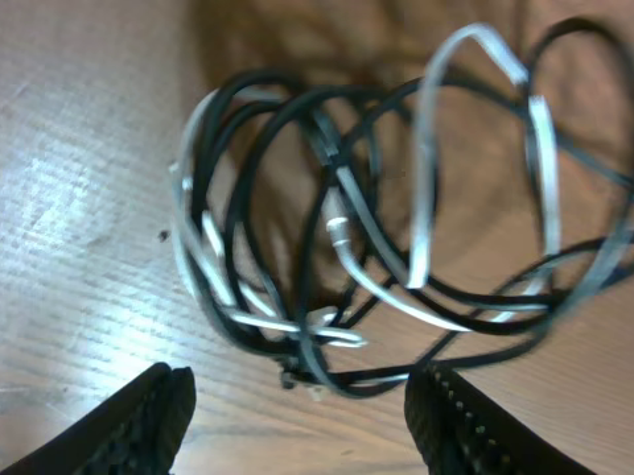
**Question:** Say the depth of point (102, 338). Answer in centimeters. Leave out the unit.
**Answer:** 18.4

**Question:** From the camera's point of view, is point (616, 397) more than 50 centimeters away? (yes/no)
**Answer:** no

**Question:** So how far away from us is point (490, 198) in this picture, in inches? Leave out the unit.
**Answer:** 8.3

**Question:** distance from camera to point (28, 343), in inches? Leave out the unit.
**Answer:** 6.9

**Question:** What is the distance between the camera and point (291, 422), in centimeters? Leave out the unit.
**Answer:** 23.9

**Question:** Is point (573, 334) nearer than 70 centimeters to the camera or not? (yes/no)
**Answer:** yes

